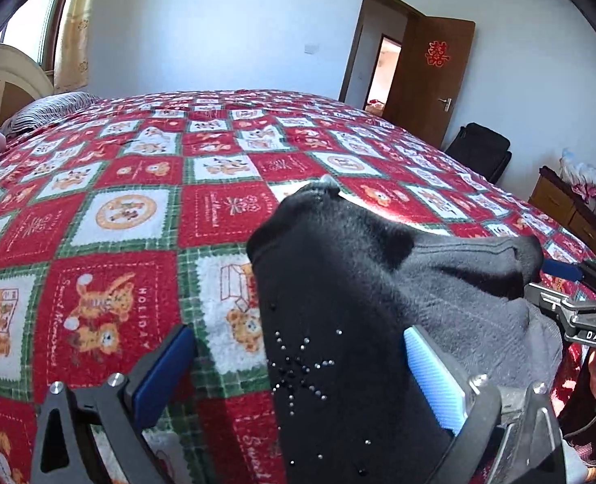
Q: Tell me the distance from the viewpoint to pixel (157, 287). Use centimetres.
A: Around 12.0 centimetres.
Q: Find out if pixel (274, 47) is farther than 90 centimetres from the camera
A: yes
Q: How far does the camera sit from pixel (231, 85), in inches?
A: It's 72.9 inches away.
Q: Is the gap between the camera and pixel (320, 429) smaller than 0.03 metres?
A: no
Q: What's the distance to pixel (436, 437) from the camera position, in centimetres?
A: 6.9 centimetres.
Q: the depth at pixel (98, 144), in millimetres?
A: The camera is 290 millimetres from pixel (98, 144).
